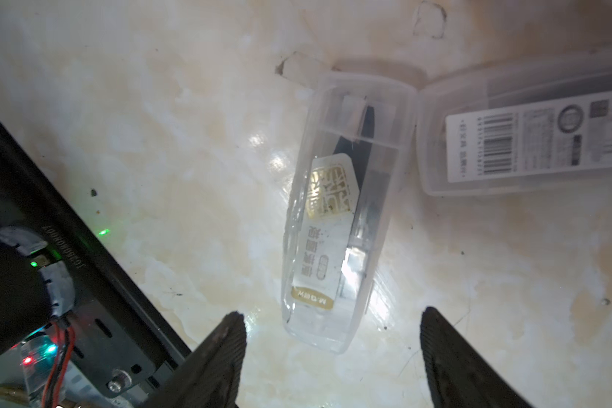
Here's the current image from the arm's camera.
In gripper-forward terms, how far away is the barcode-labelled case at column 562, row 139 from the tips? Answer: 2.4 centimeters
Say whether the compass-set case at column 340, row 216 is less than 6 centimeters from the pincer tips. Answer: yes
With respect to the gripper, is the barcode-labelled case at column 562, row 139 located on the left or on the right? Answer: right
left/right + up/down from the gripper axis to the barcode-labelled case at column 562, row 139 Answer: right by 8.2 centimeters, then up by 6.1 centimeters
